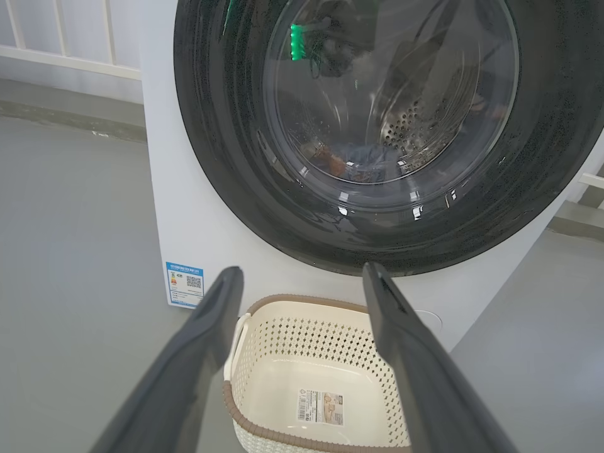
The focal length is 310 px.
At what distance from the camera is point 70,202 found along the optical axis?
2.321ft

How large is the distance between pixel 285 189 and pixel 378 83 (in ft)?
0.546

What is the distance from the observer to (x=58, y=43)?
889 millimetres

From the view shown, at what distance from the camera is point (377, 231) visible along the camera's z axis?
39.1 centimetres

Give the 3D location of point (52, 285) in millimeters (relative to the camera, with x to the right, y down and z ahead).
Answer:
(-444, 106, 550)

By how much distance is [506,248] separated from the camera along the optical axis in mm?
405

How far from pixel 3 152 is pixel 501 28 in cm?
110.7

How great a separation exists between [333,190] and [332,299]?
0.177 meters

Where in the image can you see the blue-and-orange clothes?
(351,165)

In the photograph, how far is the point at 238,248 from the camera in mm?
474

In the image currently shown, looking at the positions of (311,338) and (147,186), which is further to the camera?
(147,186)

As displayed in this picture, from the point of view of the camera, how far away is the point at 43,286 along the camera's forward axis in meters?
0.546

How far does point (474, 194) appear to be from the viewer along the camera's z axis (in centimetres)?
35.9

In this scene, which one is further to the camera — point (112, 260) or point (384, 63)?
point (112, 260)

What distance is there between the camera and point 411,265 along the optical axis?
1.299ft

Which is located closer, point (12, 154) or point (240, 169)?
point (240, 169)

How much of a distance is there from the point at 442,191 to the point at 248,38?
28.3 cm

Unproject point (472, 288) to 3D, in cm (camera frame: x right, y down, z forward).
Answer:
(25.5, 9.3, 45.2)
